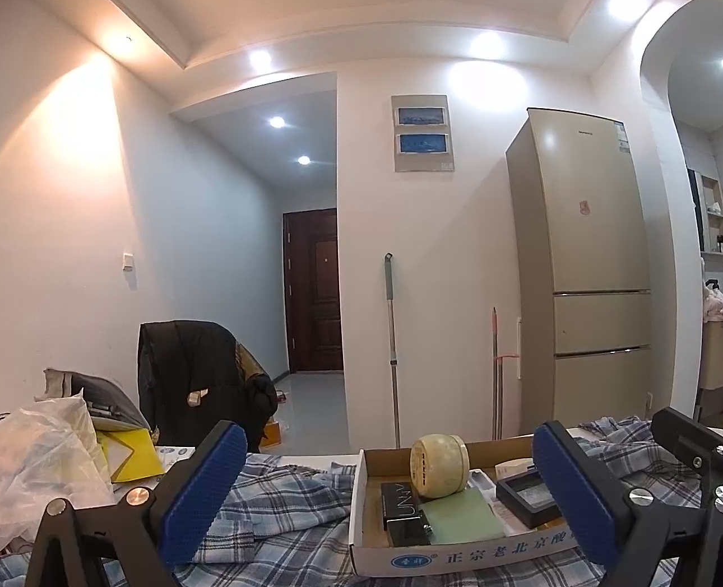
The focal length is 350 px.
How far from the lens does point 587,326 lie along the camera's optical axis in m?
1.172

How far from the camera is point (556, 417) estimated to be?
1.187m

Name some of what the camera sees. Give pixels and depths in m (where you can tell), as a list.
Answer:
- black jacket (194, 376): 1.354 m
- shallow cardboard box (446, 553): 0.205 m
- black framed case (528, 498)
- fridge (582, 269): 1.179 m
- round cream jar (440, 465): 0.313 m
- crumpled plastic bag (26, 471)

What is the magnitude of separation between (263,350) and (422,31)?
3.404 m

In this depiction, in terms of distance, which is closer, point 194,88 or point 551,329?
point 551,329

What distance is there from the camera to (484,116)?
1729 mm

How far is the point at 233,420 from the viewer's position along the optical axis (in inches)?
52.55

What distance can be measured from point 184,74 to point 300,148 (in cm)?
160.0

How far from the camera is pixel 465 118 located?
1743 mm

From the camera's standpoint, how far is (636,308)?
1135 millimetres

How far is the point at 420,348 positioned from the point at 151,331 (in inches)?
51.68

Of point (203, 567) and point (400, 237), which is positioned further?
point (400, 237)

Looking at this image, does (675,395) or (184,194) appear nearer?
(675,395)

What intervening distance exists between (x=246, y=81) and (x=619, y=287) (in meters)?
2.459

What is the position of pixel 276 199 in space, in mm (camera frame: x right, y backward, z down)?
(-1164, -4458, -1276)

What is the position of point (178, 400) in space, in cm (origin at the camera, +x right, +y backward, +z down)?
(-81.4, -130.9, 44.6)

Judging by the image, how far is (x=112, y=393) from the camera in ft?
1.485

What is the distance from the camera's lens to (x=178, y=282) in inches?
89.84
